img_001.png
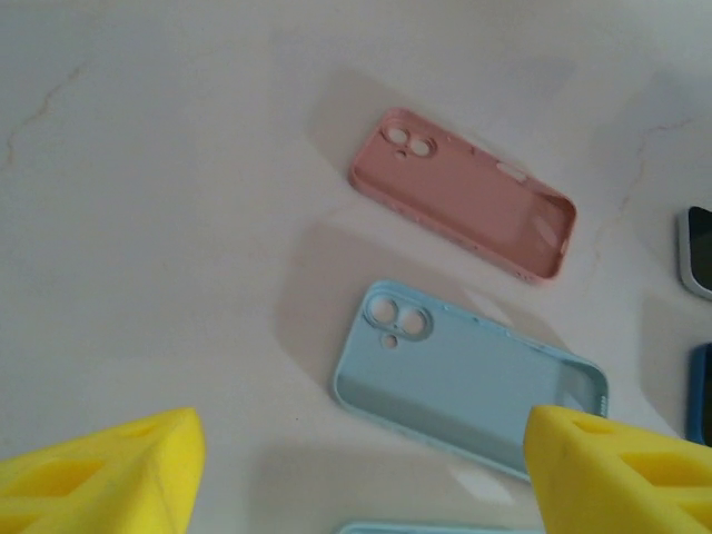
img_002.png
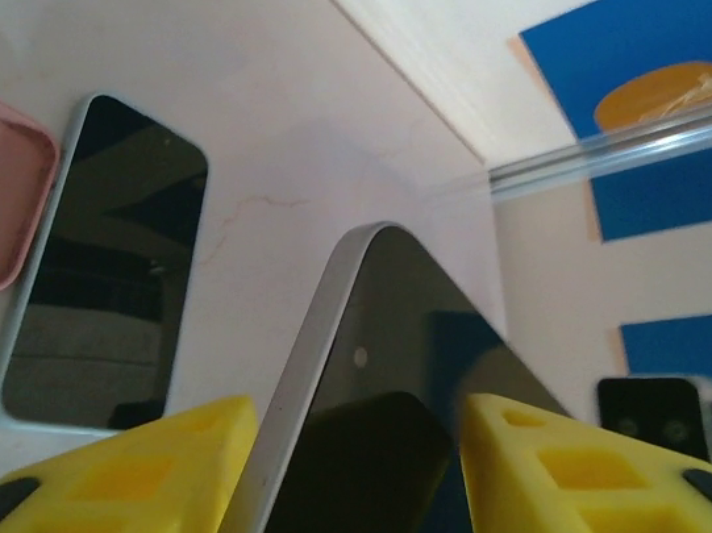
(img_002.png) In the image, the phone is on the left.
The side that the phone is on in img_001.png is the right.
